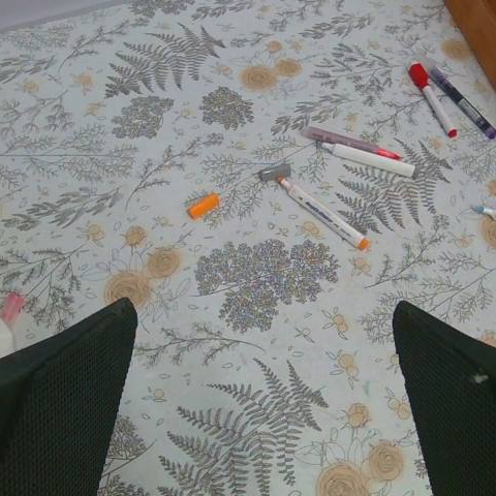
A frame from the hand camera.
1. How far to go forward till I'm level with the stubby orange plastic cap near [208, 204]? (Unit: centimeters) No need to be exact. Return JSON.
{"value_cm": 23}
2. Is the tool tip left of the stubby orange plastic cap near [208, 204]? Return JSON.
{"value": false}
